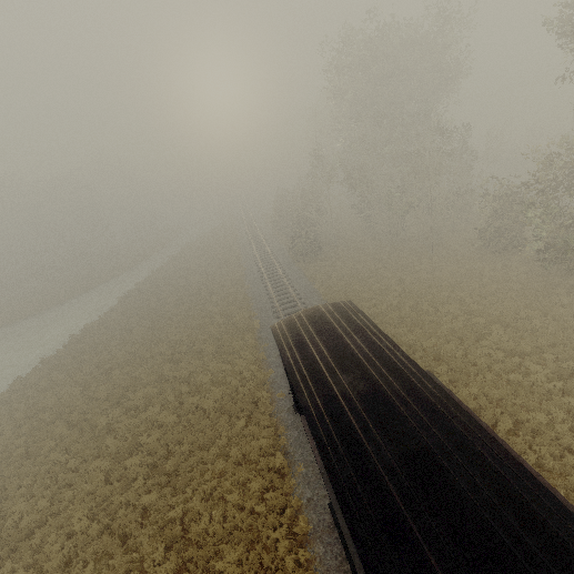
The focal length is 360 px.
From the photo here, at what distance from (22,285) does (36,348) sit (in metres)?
27.9

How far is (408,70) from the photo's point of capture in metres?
30.8

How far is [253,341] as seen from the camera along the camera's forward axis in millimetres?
23681

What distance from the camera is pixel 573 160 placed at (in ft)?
61.3

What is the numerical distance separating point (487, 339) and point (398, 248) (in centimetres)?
1755

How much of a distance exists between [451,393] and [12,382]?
31.4m

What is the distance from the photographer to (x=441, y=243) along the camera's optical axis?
31.6m

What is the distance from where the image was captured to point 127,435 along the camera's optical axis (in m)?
18.4

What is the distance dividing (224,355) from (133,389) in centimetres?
589

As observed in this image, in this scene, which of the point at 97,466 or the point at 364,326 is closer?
the point at 364,326

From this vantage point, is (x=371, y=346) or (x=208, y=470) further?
(x=208, y=470)

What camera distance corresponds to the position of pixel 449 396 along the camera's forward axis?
827 cm

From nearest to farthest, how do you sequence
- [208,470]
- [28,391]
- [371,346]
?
[371,346] < [208,470] < [28,391]

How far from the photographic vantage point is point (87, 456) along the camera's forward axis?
57.4 ft

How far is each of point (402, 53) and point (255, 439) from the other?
30.6 meters

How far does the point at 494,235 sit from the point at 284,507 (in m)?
23.9

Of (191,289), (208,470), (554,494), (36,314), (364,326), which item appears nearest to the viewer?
(554,494)

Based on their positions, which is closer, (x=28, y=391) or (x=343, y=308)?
(x=343, y=308)

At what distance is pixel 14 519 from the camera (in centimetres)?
1488
